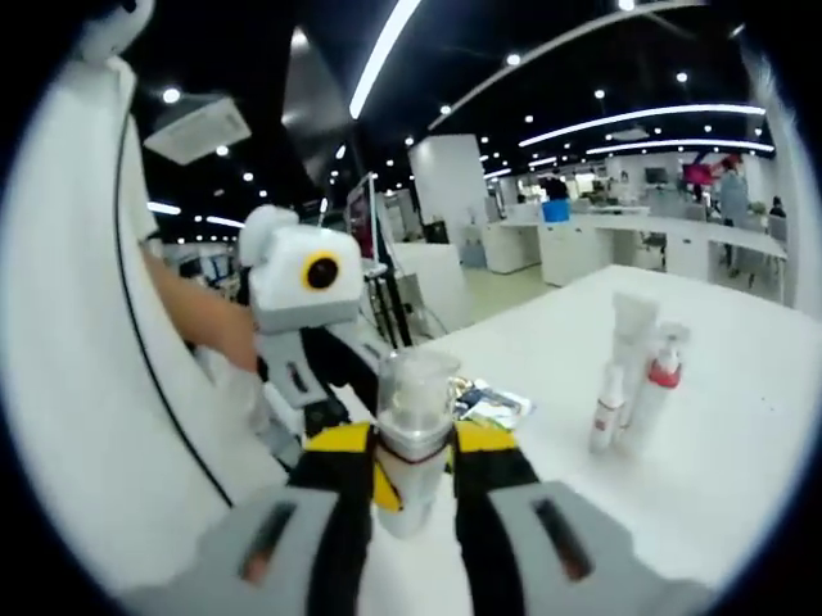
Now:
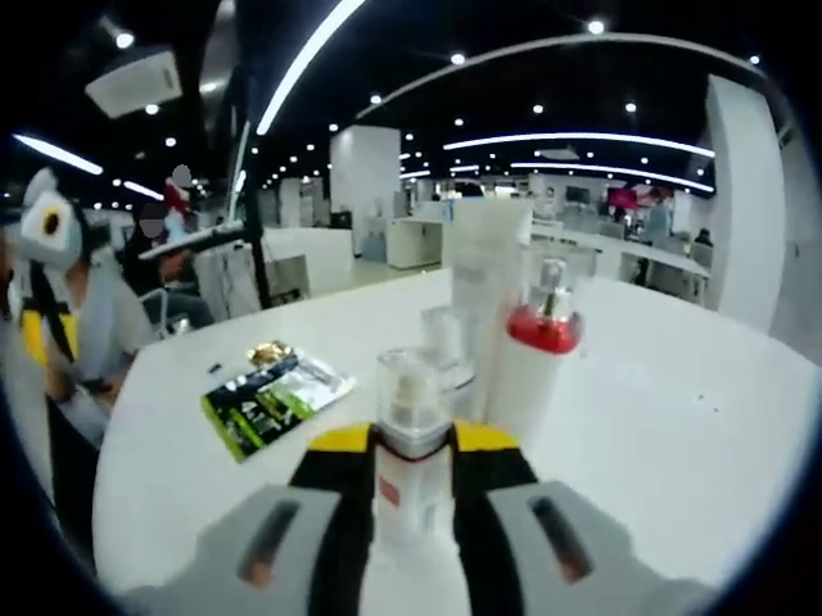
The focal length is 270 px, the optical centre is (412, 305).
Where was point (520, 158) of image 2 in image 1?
[594, 144]
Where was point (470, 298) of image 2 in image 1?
[627, 355]
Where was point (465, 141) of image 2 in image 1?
[538, 136]
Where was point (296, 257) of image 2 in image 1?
[407, 276]
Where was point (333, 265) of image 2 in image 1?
[445, 281]
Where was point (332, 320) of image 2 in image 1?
[489, 349]
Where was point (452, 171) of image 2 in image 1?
[531, 165]
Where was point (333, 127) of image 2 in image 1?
[408, 141]
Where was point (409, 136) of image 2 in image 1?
[484, 139]
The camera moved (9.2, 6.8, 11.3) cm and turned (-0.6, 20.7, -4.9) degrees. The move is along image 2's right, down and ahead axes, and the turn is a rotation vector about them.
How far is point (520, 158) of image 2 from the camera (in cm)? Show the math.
Match in image 1: (594, 144)
Lens distortion: too large to triangulate
Estimated depth ≈ 450.6 cm
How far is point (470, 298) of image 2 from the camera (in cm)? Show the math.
Match in image 1: (627, 355)
Lens distortion: too large to triangulate
Estimated depth ≈ 15.9 cm
